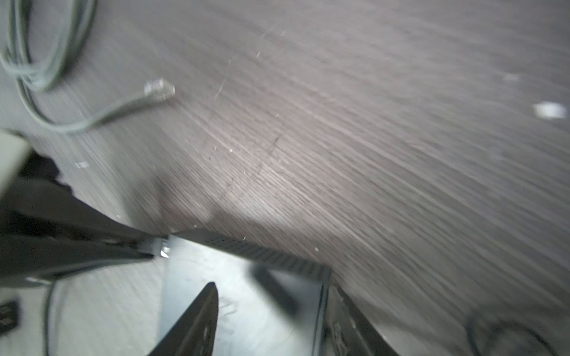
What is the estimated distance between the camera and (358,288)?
0.113m

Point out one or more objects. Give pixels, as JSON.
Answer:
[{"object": "grey cable", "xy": [32, 74]}]

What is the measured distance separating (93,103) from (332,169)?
0.858ft

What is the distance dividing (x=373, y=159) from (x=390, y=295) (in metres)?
0.069

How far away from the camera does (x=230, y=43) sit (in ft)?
0.505

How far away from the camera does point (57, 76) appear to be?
23.7 centimetres

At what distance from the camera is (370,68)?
0.116m

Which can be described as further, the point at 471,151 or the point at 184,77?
the point at 184,77

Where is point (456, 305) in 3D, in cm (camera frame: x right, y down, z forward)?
(8.9, 5.7, 9.7)

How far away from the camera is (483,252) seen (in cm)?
9.4

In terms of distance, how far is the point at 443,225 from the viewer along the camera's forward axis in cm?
10.0

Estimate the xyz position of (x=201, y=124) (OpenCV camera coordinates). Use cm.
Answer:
(-5.8, -4.1, 16.0)

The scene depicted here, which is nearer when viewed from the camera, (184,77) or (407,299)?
(407,299)

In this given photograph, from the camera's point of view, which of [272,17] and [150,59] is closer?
[272,17]

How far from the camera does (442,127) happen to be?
0.336 ft

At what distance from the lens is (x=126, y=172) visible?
191 mm

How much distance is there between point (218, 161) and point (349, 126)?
9.5 cm

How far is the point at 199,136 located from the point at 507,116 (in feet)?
0.596
